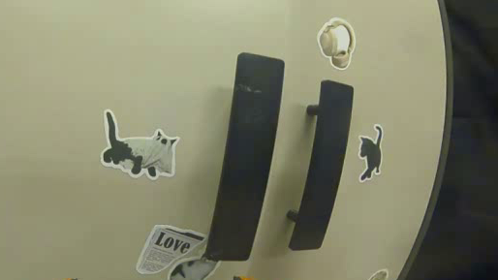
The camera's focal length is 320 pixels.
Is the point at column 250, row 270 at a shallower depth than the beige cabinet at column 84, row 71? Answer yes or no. no
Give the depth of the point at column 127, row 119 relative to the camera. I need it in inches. Depth: 7.4 in.
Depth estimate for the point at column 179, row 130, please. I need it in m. 0.203 m, roughly.
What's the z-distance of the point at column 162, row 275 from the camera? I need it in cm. 21.2 cm or so.
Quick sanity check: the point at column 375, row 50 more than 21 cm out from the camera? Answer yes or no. yes
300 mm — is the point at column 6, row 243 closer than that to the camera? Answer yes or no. yes
